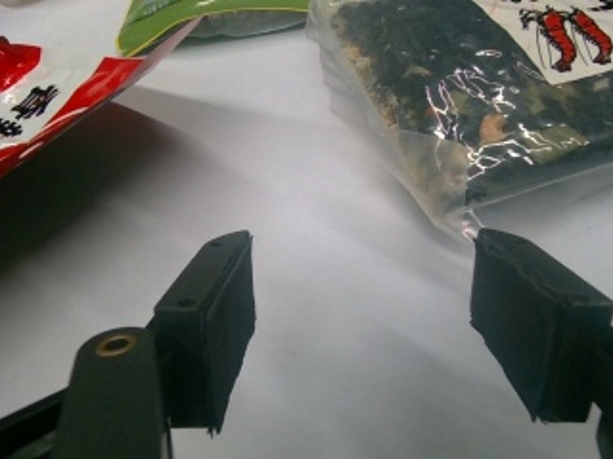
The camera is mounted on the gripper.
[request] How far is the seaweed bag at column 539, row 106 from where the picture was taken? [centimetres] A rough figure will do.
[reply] 14 cm, roughly.
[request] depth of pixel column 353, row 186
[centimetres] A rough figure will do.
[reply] The camera is 17 cm from pixel column 353, row 186.
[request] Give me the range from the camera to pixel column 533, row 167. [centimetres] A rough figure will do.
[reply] It's 13 cm away.
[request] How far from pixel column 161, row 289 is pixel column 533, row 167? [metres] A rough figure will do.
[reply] The distance is about 0.13 m.
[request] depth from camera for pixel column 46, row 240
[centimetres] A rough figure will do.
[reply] Looks like 18 cm.
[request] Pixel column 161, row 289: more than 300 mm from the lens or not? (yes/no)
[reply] No.
